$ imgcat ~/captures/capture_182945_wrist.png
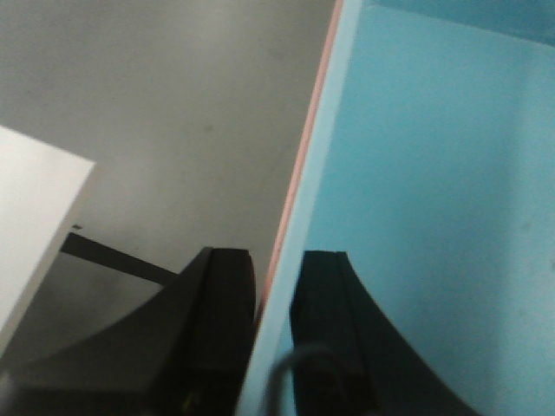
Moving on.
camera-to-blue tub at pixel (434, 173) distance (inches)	7.6
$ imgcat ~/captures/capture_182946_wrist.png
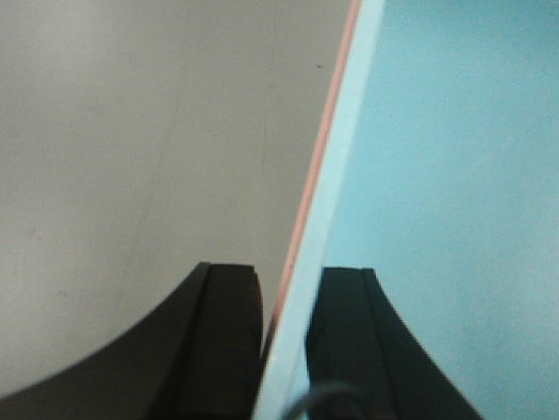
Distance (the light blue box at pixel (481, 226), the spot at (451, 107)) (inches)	1.8
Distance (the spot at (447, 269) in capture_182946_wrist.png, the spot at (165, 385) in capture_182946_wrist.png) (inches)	5.4
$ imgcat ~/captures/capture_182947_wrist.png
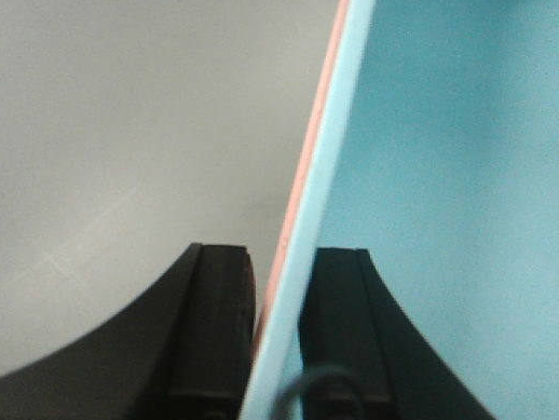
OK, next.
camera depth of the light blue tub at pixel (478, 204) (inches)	7.4
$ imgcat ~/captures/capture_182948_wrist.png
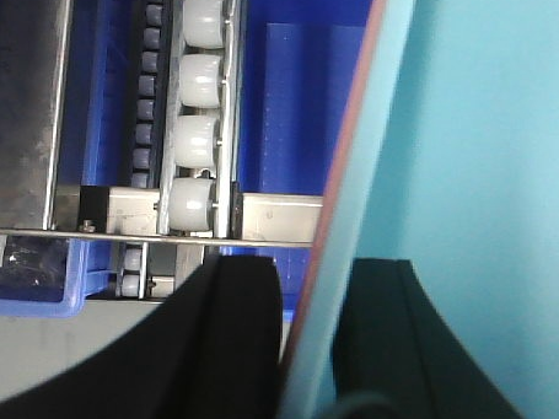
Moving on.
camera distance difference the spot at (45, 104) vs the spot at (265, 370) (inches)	8.4
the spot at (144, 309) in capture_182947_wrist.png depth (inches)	3.5
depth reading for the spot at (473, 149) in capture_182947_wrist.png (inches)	7.5
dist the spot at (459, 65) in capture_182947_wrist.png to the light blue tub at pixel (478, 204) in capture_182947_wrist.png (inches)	2.1
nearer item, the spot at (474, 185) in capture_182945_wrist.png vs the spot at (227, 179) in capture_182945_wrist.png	spot at (474, 185) in capture_182945_wrist.png
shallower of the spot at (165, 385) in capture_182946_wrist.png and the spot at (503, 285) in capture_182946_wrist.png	spot at (165, 385) in capture_182946_wrist.png
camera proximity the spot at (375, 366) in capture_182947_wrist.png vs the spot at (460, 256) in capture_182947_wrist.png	spot at (375, 366) in capture_182947_wrist.png
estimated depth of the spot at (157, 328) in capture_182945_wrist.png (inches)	2.8
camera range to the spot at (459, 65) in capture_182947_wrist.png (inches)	7.9
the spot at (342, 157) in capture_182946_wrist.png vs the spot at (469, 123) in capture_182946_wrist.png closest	spot at (342, 157) in capture_182946_wrist.png
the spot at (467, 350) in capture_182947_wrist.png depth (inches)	8.0
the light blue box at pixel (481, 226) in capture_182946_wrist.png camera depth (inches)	7.4
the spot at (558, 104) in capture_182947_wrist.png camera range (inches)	7.8
